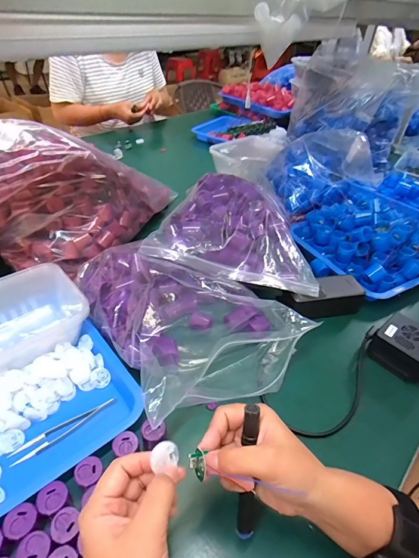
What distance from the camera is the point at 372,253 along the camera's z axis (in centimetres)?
64.1

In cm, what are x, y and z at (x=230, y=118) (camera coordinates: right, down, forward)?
(8.6, -64.9, 134.9)

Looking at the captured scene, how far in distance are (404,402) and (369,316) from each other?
173 mm

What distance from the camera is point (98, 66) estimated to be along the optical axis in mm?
1255

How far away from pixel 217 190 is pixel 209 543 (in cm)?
53.0

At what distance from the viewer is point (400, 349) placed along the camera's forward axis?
482mm

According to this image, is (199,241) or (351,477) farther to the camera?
(199,241)

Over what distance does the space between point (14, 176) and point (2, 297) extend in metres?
0.22

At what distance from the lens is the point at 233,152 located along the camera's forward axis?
0.92 m

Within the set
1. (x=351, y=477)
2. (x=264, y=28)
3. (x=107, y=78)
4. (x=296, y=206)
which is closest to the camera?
(x=351, y=477)

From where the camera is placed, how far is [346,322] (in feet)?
1.94

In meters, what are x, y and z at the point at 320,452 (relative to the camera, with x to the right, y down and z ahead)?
(0.136, 0.214, 0.412)

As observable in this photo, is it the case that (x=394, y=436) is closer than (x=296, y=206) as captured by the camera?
Yes

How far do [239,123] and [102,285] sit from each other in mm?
993

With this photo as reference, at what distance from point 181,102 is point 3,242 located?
2.02 metres

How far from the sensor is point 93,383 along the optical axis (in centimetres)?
44.5

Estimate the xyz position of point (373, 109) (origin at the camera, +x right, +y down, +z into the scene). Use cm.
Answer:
(46.2, -47.7, 93.9)

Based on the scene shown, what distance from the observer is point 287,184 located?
777 mm

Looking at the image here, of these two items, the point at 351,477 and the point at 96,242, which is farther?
the point at 96,242

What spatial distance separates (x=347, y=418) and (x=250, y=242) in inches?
11.73

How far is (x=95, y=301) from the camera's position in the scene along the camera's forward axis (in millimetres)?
497

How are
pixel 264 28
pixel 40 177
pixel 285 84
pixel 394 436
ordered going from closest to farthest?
pixel 394 436 → pixel 264 28 → pixel 40 177 → pixel 285 84

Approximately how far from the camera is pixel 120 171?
0.72 m
